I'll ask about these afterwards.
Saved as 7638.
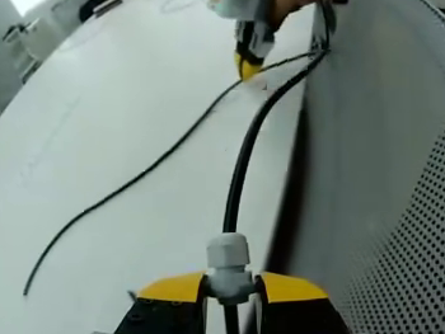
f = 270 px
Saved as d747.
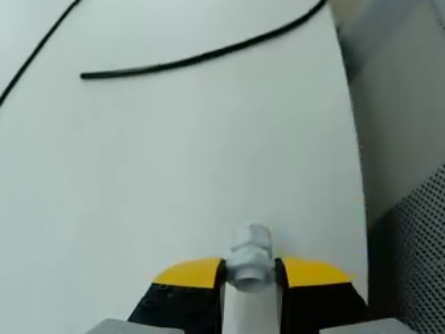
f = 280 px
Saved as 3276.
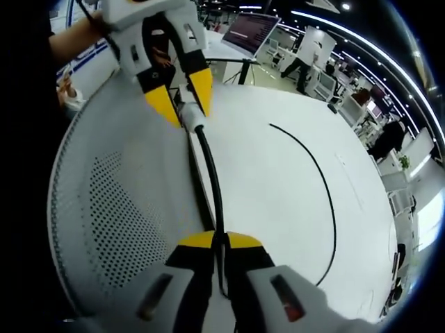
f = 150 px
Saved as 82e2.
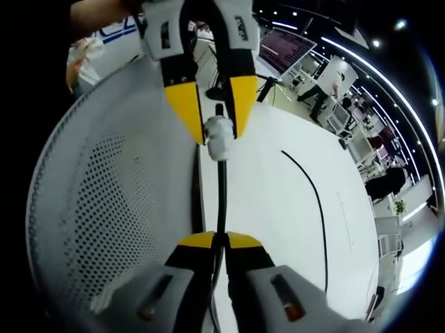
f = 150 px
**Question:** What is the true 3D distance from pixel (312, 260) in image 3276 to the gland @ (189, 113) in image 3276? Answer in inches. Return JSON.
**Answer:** {"answer_in": 15.2}

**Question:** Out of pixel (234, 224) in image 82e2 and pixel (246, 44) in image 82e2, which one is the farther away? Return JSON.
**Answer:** {"answer": "pixel (234, 224) in image 82e2"}

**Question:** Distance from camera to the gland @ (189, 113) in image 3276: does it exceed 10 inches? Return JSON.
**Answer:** {"answer": false}

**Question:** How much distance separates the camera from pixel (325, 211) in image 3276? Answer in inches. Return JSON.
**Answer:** {"answer_in": 13.1}

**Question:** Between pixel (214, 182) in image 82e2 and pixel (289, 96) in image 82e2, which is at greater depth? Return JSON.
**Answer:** {"answer": "pixel (289, 96) in image 82e2"}

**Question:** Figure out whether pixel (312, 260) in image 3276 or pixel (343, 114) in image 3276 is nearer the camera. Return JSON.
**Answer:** {"answer": "pixel (312, 260) in image 3276"}

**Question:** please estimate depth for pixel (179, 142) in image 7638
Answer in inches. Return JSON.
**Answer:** {"answer_in": 16.7}

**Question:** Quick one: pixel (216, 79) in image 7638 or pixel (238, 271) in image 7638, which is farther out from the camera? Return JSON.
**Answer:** {"answer": "pixel (216, 79) in image 7638"}

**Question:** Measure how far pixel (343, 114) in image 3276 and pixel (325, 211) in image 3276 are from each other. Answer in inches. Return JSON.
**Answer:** {"answer_in": 93.6}

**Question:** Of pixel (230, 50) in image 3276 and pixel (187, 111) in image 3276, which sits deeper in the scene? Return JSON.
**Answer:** {"answer": "pixel (230, 50) in image 3276"}

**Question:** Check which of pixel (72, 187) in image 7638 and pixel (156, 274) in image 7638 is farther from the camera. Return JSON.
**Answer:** {"answer": "pixel (72, 187) in image 7638"}

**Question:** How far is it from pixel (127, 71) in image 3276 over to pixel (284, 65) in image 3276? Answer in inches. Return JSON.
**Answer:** {"answer_in": 192.2}

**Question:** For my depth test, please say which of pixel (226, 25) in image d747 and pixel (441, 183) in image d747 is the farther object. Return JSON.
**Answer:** {"answer": "pixel (226, 25) in image d747"}

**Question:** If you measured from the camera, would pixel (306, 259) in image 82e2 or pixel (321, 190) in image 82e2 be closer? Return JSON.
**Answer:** {"answer": "pixel (306, 259) in image 82e2"}

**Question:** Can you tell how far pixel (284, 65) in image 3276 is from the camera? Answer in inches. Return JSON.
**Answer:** {"answer_in": 131.8}

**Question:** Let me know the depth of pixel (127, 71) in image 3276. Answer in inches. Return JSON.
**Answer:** {"answer_in": 3.4}

